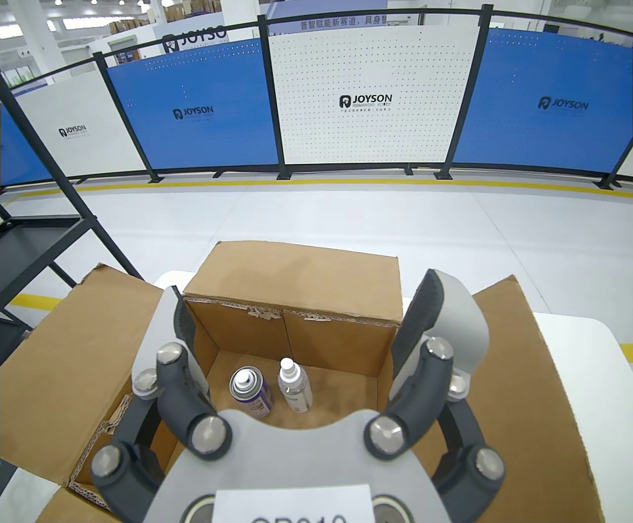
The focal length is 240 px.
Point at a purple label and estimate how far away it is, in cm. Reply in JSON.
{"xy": [259, 404], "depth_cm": 32.1}
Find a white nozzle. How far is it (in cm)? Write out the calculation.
Pixel: (287, 365)
Opposite edges: (290, 358), (290, 382)
Apparent span = 382 - 358 = 24 px
Actual span ≈ 2.9 cm
Distance = focal length · actual span / apparent span = 240 · 2.9 / 24 = 29.0 cm
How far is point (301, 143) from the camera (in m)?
2.156
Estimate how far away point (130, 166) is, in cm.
249.9
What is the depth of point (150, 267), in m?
1.541
